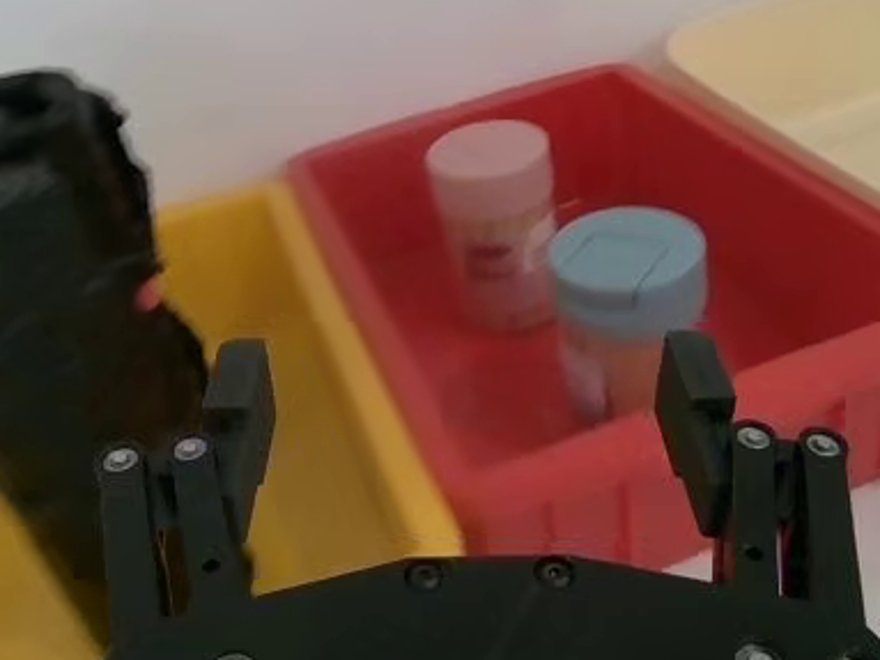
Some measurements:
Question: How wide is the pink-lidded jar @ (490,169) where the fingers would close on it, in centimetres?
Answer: 4.5

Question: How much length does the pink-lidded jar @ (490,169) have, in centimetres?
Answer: 9.2

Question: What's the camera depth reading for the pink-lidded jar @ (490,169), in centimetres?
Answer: 36.4

